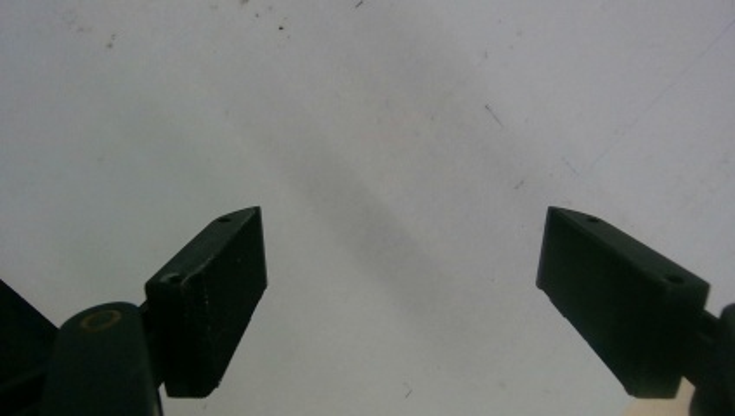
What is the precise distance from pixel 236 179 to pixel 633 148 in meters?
0.21

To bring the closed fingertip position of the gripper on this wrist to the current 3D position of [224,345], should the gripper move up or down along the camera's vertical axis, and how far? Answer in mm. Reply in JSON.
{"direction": "down", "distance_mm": 21}

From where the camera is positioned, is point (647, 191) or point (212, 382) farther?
point (647, 191)

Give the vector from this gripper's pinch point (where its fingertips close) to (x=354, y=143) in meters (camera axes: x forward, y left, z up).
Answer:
(0.082, 0.015, 0.040)

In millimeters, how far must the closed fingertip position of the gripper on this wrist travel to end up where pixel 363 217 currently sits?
86

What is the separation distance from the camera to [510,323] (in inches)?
8.17

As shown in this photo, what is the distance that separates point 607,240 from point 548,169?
0.14 metres

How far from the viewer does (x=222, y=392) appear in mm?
198

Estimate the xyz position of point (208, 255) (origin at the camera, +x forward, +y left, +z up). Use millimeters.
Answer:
(72, 30, -9)

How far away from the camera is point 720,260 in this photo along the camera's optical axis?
0.707ft

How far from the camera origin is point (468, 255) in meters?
0.20

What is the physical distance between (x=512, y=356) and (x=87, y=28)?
0.28 meters

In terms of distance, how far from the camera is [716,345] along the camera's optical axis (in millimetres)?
62

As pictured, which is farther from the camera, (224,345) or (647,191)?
(647,191)

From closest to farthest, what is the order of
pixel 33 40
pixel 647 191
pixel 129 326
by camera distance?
1. pixel 129 326
2. pixel 33 40
3. pixel 647 191

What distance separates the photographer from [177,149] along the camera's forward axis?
188mm

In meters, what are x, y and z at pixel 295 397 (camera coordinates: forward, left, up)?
(0.201, 0.038, -0.102)

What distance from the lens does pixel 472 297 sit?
205mm

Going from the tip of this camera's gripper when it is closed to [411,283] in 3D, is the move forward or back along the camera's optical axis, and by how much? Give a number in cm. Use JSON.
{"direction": "forward", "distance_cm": 8.9}

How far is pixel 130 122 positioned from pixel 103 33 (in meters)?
0.04

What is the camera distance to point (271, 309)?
19.7 cm

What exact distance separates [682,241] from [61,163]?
0.33 meters

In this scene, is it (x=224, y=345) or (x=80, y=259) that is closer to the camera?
(x=224, y=345)

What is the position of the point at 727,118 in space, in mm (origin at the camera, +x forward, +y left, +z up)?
(210, -202, 50)

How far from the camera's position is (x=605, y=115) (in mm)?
204

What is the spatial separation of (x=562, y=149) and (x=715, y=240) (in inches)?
4.18

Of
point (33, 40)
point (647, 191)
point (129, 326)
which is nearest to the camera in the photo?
point (129, 326)
